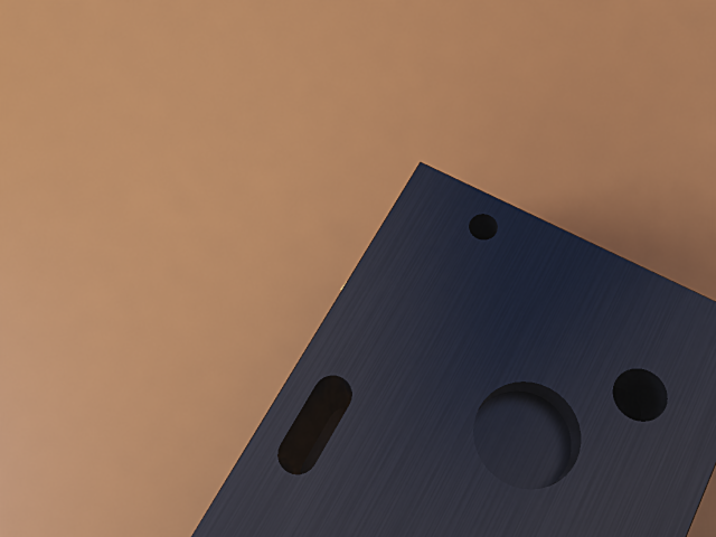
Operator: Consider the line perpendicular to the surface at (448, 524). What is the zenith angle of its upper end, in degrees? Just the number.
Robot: 0
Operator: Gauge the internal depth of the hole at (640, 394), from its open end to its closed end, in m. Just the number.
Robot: 0.03
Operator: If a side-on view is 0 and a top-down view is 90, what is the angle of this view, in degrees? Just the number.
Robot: 69
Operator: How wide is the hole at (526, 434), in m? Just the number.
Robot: 0.03
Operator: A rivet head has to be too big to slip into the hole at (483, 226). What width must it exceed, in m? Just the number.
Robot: 0.01
